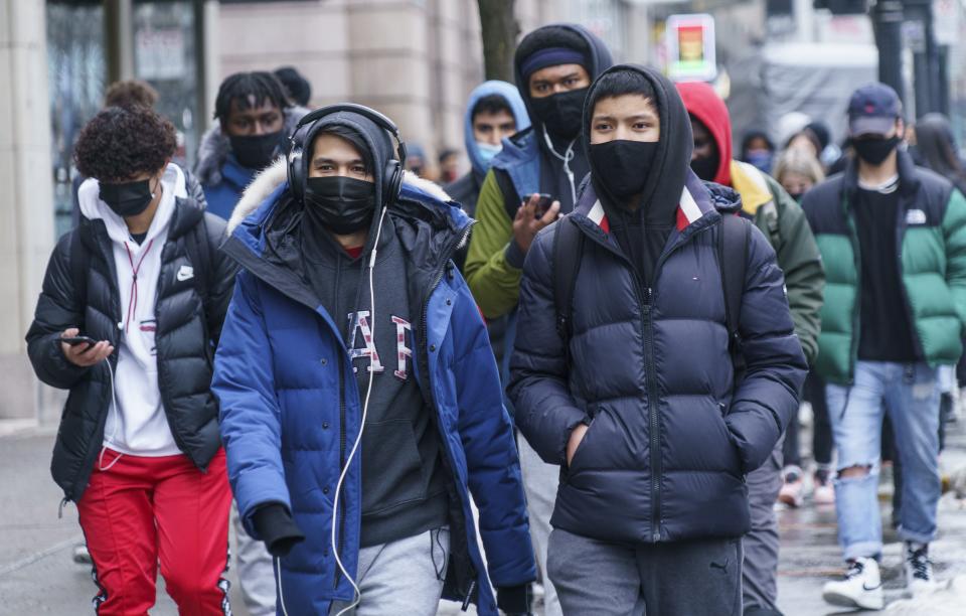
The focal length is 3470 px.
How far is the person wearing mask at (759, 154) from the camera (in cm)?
2978.1
